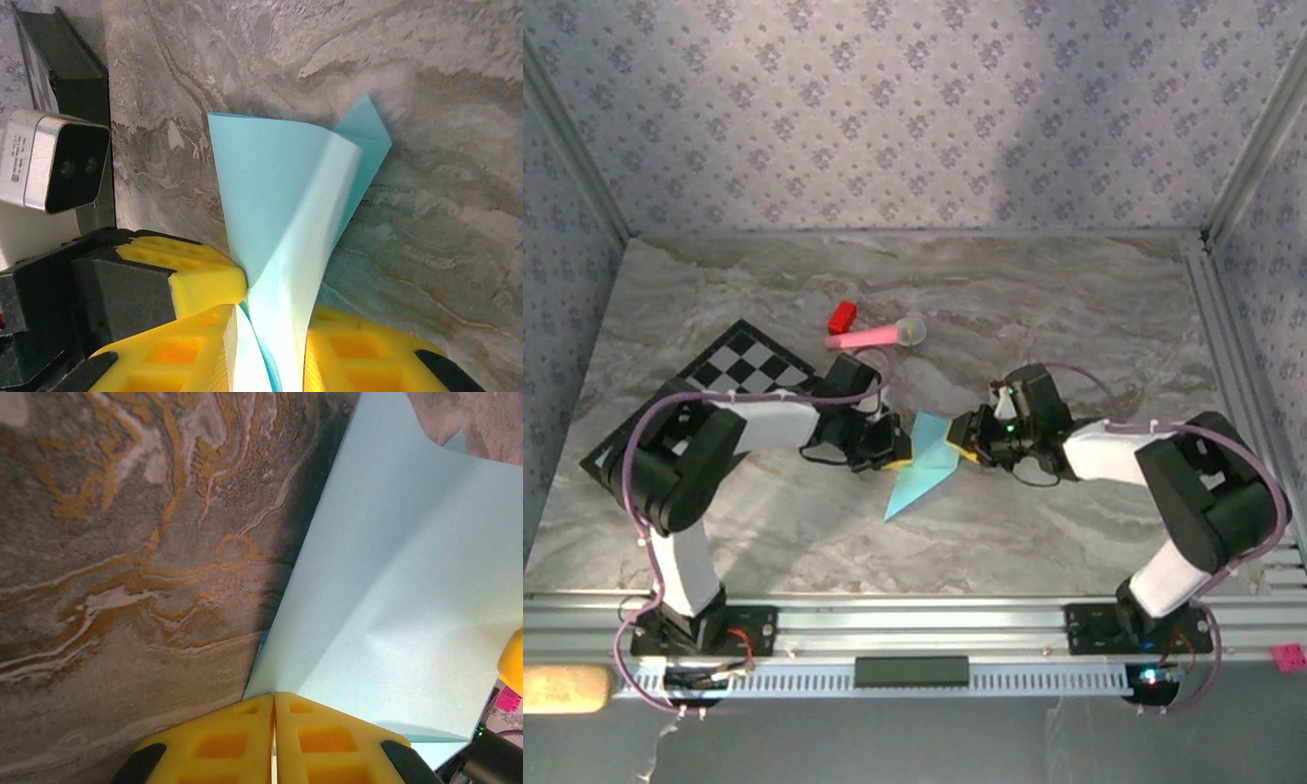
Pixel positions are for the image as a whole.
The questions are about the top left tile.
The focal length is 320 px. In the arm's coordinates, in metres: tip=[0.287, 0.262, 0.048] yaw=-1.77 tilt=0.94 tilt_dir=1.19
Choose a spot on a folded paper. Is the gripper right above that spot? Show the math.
Folded paper: at (286, 204)
Where the gripper would land: (338, 280)
Offset right in the image ≈ -0.017 m
Offset up in the image ≈ 0.025 m
Image right, in the arm's axes = (cos(yaw), sin(yaw)) = (cos(-1.77), sin(-1.77)) = (-0.198, -0.980)
Image up, in the arm's axes = (-sin(yaw), cos(yaw)) = (0.980, -0.198)
Move = offset right × image right + offset up × image up = -0.017 × (-0.198, -0.980) + 0.025 × (0.980, -0.198) = (0.028, 0.012) m
Goal = tip + move = (0.287, 0.262) + (0.028, 0.012) = (0.315, 0.274) m
Length of the move = √(0.028² + 0.012²) = 0.030 m
Lined up (within 0.02 m)? 0.030 ≥ 0.02, so no
